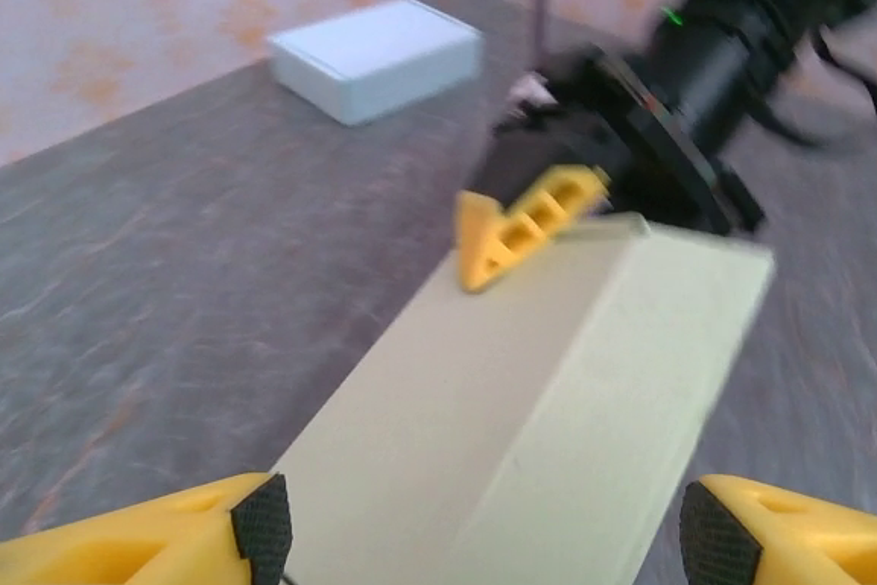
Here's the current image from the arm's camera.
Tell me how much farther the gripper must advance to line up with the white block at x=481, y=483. 2 inches
